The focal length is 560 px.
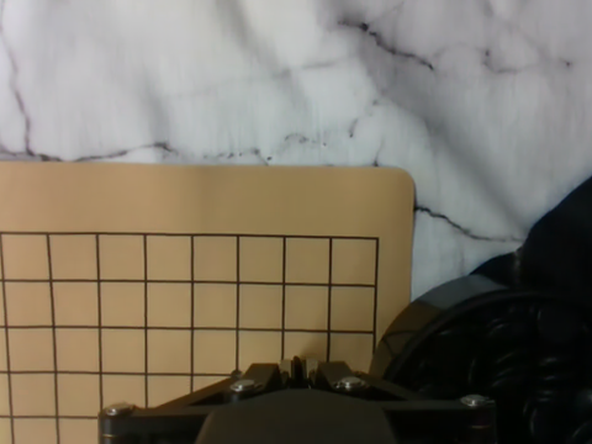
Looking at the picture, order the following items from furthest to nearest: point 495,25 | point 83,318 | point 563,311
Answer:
point 83,318 → point 495,25 → point 563,311

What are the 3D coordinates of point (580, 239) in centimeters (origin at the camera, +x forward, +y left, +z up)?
(26.4, -13.5, -0.9)

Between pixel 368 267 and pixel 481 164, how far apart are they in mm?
73

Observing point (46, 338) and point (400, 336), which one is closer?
point (400, 336)

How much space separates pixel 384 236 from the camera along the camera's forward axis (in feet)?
0.88

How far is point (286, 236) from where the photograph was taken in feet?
0.89

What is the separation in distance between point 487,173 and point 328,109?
0.08 metres

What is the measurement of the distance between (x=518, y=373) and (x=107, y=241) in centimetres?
19.7

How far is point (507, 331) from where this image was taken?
9.19 inches

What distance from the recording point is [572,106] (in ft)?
0.85

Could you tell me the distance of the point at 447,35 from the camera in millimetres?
257

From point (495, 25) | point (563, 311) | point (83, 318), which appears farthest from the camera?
point (83, 318)

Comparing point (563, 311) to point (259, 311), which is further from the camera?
point (259, 311)

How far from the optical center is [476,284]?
251 millimetres

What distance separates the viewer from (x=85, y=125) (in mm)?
265

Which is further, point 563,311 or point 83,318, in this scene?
point 83,318

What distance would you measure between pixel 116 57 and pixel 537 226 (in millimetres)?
214

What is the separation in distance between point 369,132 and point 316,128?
2.5cm

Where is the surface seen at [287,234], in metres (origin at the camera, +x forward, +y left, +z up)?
(0.271, 0.004, -0.006)

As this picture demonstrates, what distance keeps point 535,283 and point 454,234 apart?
1.77 inches

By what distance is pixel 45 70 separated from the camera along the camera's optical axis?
26.3 cm

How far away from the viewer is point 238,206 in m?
0.27

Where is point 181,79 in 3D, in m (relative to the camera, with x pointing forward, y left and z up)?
(0.263, 0.054, 0.067)
